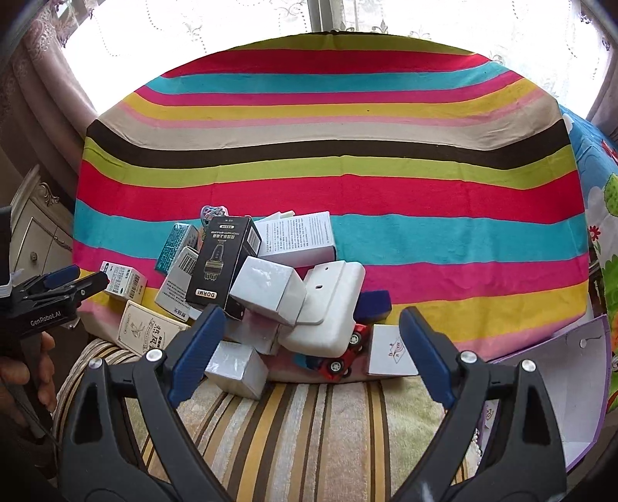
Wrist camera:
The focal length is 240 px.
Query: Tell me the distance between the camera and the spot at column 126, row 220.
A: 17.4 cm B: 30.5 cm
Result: B
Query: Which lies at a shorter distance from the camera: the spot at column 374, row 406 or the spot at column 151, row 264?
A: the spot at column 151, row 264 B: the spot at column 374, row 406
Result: B
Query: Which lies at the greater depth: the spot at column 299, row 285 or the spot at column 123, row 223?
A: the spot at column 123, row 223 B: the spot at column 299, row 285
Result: A
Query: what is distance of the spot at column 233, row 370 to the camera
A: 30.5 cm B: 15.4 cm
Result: B
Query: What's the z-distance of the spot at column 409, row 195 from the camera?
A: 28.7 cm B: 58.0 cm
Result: A
